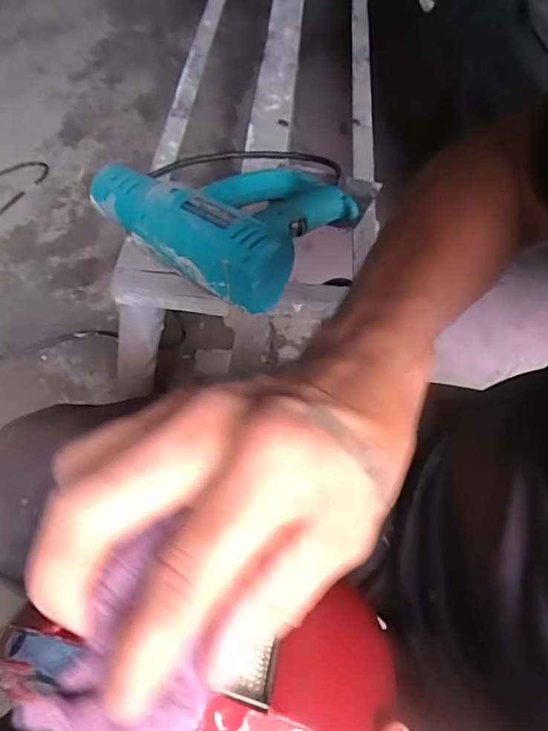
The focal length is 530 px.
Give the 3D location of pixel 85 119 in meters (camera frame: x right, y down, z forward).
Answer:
(-0.461, -0.598, 1.291)

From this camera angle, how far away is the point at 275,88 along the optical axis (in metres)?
0.729

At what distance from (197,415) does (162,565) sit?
0.045m

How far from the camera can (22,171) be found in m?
1.140

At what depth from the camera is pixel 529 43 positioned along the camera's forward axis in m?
0.624

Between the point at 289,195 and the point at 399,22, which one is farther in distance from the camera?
the point at 399,22

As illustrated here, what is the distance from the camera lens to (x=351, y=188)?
0.609 metres

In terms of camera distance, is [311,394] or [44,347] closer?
[311,394]

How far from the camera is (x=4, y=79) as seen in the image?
130.0 cm

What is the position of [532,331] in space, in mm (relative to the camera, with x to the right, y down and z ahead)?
(456, -60, 937)

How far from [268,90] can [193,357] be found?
0.422 m

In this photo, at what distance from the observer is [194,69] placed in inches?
29.54

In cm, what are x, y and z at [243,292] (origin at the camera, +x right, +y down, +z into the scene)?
(-2.7, -6.5, 47.3)

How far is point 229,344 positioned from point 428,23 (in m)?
0.585

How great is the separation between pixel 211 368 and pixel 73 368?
0.766 ft

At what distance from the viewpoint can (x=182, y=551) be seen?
0.150 metres

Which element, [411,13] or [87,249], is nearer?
[411,13]

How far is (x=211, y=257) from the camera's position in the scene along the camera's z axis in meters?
0.461

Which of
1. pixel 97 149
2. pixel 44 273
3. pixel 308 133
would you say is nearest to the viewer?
pixel 44 273

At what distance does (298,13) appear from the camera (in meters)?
0.882

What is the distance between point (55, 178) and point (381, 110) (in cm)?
69.7

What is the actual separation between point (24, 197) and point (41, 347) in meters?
0.413

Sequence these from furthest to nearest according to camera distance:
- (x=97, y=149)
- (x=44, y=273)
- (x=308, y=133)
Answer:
(x=308, y=133), (x=97, y=149), (x=44, y=273)
